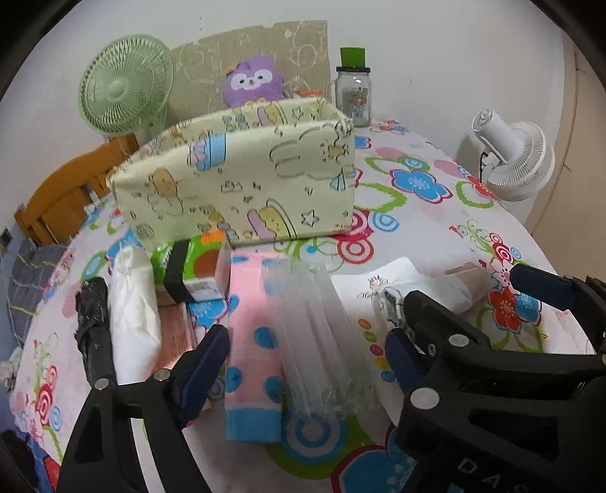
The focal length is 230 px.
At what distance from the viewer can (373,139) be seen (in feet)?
1.21

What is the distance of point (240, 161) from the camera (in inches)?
5.36

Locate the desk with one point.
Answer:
(436, 228)

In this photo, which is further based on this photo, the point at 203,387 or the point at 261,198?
the point at 261,198

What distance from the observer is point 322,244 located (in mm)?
194

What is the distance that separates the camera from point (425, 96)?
46.9 centimetres

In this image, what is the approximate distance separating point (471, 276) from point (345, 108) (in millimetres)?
429

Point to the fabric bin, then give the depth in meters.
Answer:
(242, 178), 0.147 meters

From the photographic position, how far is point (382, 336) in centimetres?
13.5

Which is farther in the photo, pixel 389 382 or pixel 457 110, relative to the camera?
pixel 457 110

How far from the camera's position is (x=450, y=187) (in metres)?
0.25

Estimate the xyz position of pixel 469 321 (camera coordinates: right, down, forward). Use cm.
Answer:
(11.6, 3.9, 13.2)

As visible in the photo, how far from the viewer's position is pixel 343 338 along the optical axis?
0.13 metres

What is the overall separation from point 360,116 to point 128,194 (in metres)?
0.45

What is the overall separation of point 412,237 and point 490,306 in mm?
92

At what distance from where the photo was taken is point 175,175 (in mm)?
134

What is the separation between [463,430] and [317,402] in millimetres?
93

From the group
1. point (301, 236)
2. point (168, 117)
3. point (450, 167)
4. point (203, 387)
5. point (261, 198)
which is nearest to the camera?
point (203, 387)

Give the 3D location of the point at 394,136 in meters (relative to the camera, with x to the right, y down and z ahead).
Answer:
(0.177, -0.254, 0.385)
